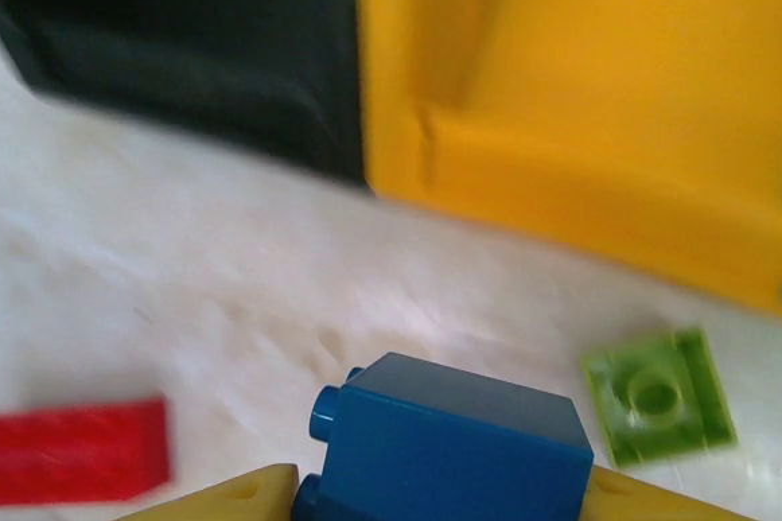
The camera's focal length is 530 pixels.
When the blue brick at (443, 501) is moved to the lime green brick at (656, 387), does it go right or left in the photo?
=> right
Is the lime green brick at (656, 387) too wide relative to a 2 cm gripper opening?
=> Yes.
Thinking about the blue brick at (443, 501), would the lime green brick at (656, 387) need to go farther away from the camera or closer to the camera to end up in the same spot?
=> closer
